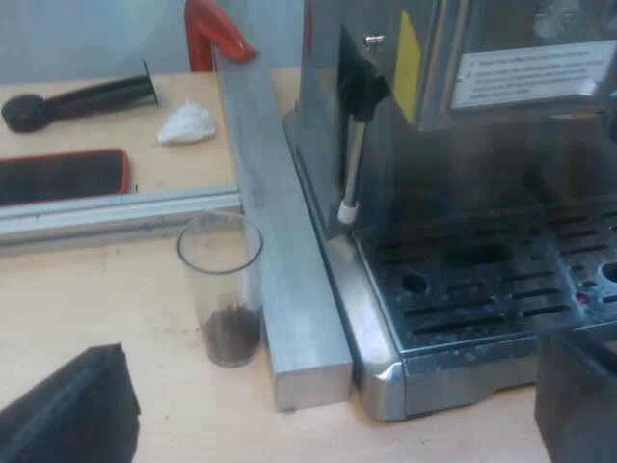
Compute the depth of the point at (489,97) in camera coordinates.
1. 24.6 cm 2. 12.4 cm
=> 1.
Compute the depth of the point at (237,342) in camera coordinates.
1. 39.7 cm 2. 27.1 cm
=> 1.
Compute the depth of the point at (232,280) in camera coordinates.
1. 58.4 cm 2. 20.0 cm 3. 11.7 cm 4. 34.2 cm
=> 4.
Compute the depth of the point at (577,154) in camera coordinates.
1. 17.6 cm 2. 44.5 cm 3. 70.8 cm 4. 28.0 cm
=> 2.
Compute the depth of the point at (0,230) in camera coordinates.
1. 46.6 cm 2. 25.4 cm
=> 1.
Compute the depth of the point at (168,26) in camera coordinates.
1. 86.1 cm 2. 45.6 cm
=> 1.
